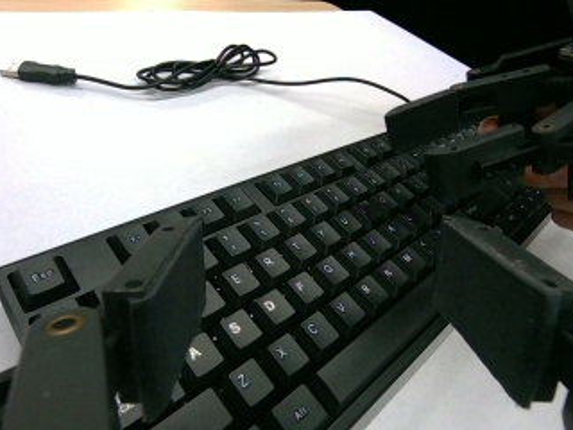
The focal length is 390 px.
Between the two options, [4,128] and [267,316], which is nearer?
[267,316]

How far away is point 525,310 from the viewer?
0.234ft

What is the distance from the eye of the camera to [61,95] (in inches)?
10.53

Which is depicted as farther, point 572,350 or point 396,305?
point 396,305

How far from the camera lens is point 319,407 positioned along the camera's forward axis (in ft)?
0.471

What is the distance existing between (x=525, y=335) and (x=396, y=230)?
0.155 m

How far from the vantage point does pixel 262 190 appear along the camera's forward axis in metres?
0.221

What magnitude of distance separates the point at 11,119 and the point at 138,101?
0.081 m

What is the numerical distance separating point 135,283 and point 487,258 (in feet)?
0.234

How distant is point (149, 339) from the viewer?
70mm

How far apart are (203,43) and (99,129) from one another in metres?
0.180

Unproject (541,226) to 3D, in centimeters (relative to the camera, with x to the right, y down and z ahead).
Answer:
(19.9, 0.9, 30.0)

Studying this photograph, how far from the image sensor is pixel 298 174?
23.3cm

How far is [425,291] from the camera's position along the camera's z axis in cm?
20.0

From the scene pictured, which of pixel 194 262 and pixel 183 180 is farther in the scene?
pixel 183 180

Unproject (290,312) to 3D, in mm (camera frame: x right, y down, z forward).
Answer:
(2, 42, 166)

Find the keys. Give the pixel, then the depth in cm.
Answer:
(328, 269), 18.9 cm

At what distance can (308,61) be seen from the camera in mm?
420
